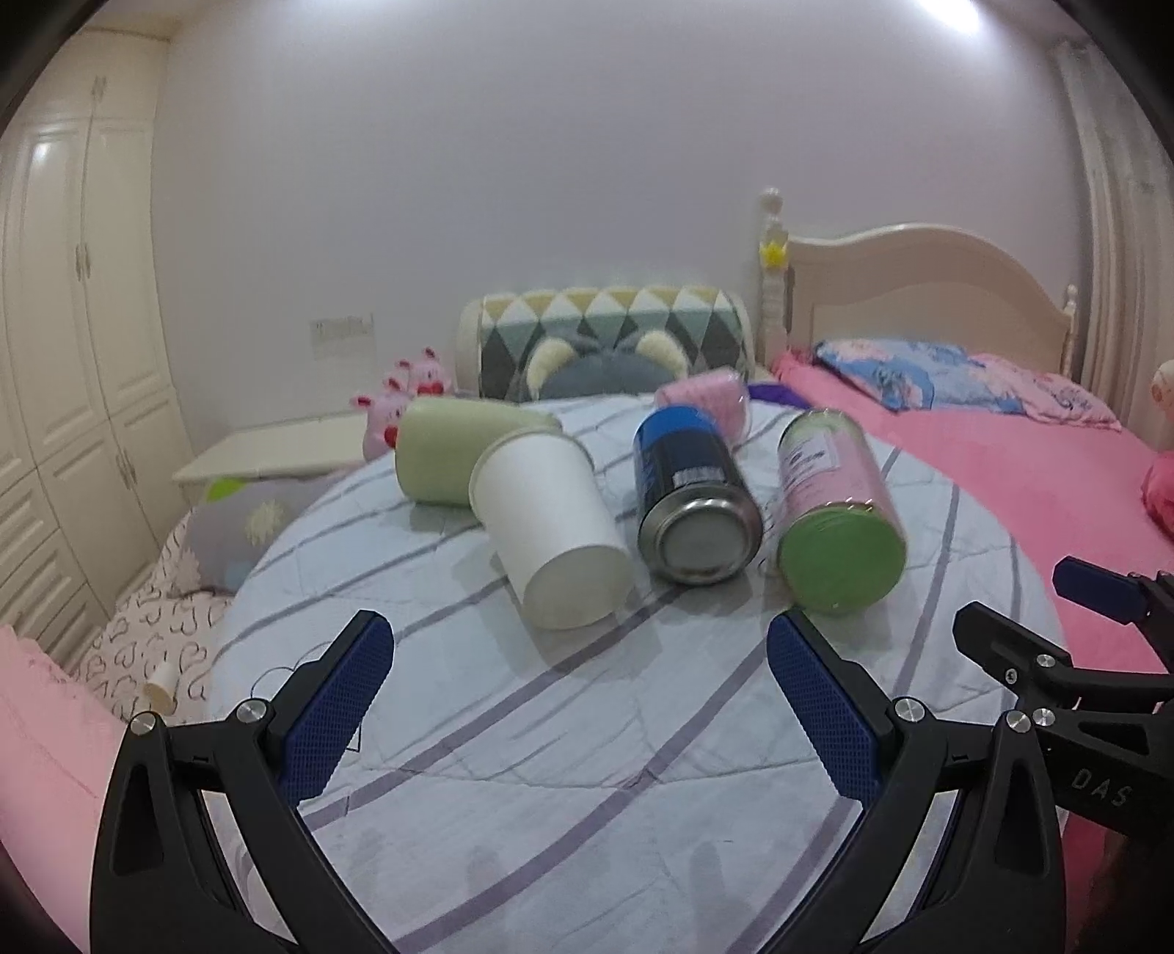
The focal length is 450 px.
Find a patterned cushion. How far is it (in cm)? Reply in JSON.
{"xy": [703, 319], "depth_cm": 103.5}
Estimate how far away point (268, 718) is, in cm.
6.0
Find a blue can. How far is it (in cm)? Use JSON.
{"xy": [698, 511], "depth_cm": 20.4}
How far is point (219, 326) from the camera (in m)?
1.176
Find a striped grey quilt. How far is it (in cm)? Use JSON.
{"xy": [621, 783], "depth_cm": 13.2}
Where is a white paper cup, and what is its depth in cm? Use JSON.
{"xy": [536, 498], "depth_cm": 20.4}
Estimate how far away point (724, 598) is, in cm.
21.6
